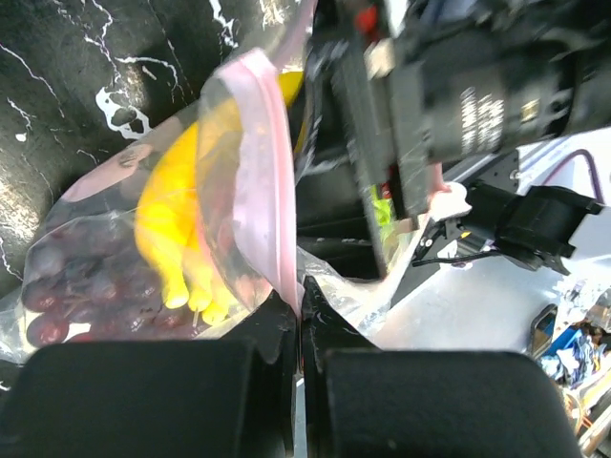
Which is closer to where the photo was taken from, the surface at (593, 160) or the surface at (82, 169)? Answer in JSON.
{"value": "surface at (82, 169)"}
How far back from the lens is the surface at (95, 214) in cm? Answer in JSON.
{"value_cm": 24.6}
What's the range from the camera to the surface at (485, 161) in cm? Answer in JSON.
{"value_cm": 48.2}
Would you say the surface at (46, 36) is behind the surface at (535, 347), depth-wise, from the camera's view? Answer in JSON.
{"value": false}
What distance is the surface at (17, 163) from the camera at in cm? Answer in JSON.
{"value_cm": 23.9}
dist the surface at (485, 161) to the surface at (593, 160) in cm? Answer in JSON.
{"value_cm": 29.7}
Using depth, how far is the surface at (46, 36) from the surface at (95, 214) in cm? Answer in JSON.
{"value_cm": 11.1}
